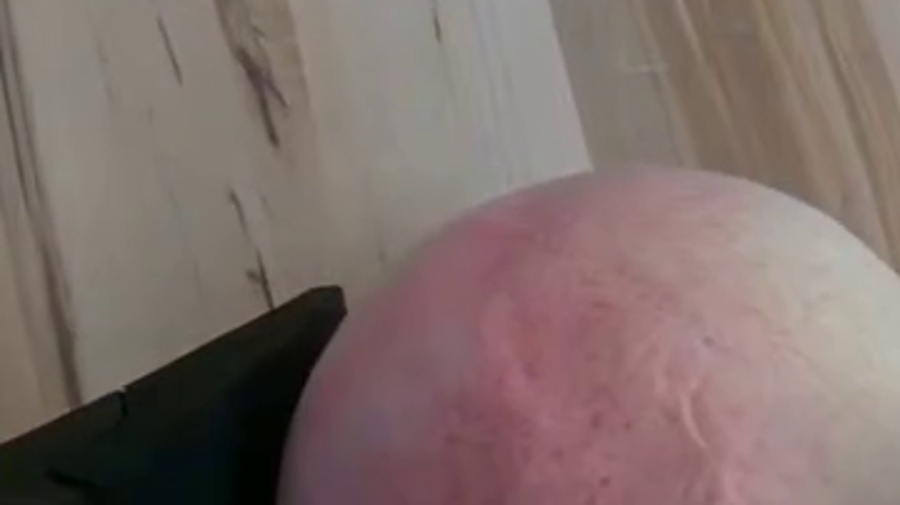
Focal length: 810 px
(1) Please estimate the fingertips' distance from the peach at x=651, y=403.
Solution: 1.7 in
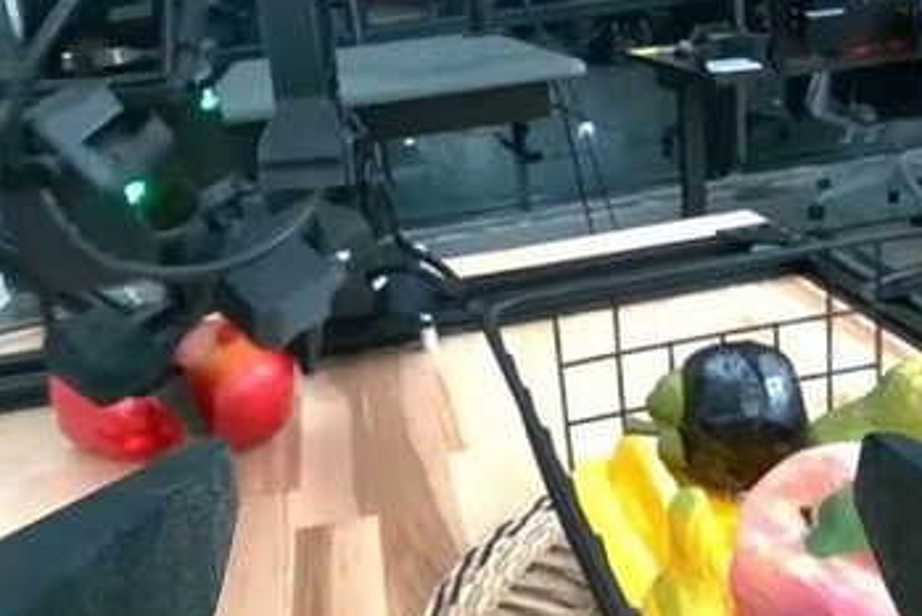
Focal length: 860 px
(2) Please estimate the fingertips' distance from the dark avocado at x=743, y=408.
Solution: 9.5 in
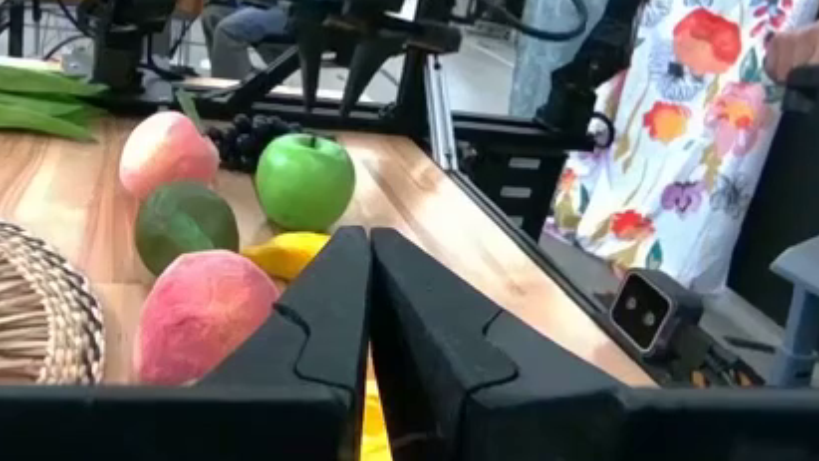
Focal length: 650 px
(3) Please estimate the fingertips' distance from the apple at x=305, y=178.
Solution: 16.4 in
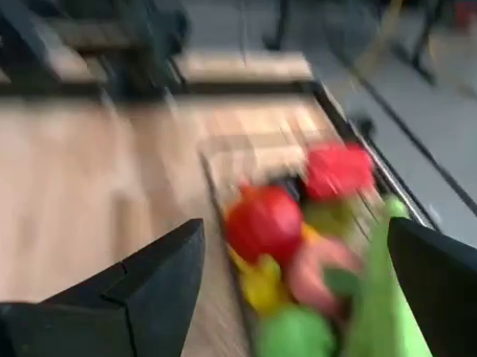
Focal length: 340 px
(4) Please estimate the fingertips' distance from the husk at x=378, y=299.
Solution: 6.7 in
